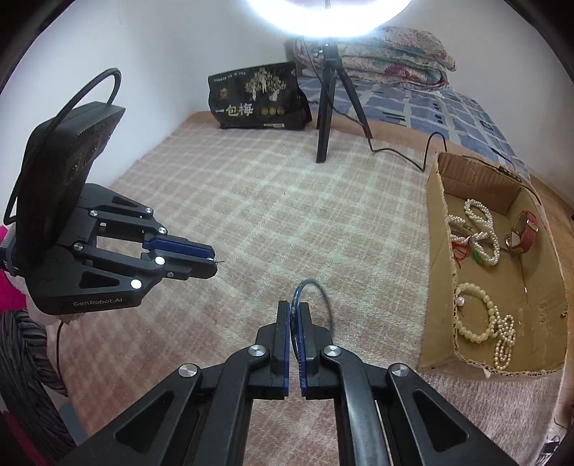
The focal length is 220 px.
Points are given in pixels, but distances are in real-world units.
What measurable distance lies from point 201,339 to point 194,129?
21.96 inches

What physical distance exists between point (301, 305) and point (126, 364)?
22.1cm

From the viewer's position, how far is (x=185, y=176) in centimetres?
35.9

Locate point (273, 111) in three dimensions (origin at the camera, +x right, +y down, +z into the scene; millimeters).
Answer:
(-31, -283, 390)

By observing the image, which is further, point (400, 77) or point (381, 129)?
point (400, 77)

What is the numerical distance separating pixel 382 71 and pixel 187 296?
3.612 ft

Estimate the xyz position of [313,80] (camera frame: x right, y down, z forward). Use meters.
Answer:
(0.113, -0.786, 0.802)

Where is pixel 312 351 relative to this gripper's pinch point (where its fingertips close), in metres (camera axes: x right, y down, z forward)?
(0.008, 0.002, -0.052)

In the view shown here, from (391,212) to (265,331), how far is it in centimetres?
21.9

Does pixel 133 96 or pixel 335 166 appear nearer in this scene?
pixel 335 166

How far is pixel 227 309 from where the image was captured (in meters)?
0.201

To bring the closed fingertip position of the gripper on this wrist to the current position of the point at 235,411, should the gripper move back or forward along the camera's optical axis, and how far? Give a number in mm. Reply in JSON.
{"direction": "back", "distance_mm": 81}

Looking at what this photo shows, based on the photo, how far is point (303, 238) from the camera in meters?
0.240

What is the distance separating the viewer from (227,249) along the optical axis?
24.4 cm

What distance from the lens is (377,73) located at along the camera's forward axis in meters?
0.700

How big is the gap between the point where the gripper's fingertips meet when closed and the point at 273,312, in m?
0.070

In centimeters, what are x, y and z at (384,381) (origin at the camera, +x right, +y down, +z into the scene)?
(3.4, 4.7, 6.3)

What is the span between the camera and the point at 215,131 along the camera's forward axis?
0.472 meters

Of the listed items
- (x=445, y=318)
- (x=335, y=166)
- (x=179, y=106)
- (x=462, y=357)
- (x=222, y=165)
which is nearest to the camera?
(x=462, y=357)

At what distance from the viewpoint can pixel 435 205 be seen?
7.68 inches

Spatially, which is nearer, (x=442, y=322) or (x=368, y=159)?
(x=442, y=322)

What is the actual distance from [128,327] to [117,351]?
0.037 metres

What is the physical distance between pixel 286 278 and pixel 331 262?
4.8cm

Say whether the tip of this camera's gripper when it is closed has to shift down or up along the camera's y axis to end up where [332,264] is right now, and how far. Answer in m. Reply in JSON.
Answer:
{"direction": "up", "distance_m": 0.021}

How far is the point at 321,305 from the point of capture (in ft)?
0.629

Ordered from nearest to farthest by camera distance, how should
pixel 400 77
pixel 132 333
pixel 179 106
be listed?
pixel 132 333 → pixel 179 106 → pixel 400 77

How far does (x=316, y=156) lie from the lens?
33.7 centimetres
